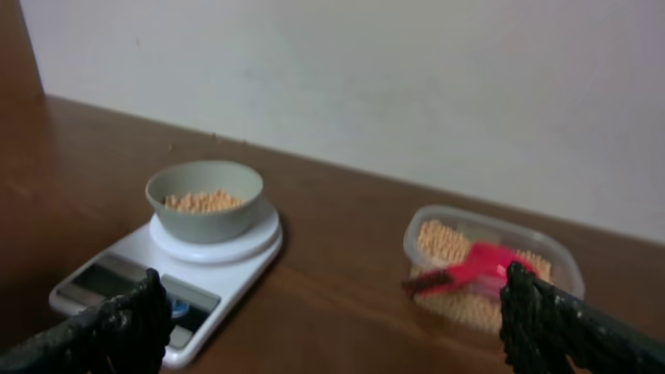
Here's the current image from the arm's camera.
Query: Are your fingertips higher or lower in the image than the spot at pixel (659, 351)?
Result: higher
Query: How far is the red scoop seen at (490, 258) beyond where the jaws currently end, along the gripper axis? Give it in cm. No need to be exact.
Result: approximately 20 centimeters
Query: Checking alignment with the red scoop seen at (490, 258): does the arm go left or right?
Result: right
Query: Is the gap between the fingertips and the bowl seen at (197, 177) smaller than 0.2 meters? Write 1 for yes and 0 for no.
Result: 0
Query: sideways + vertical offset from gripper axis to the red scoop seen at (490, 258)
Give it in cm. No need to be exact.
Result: right by 16 centimeters and down by 13 centimeters
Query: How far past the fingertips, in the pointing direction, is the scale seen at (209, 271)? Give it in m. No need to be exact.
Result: approximately 0.20 meters
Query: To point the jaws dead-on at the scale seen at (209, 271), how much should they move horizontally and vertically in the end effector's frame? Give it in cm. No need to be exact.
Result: left by 12 centimeters and down by 15 centimeters
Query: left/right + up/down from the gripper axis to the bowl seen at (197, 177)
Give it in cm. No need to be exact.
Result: left by 16 centimeters and down by 9 centimeters
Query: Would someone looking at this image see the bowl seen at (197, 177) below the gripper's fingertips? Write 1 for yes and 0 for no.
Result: 0
